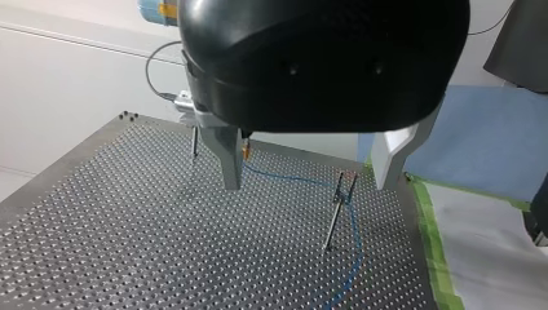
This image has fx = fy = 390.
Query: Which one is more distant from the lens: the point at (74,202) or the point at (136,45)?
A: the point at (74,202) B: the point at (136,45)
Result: B
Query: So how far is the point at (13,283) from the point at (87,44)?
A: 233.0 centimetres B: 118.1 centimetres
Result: B
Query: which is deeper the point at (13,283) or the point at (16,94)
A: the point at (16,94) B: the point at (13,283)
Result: A
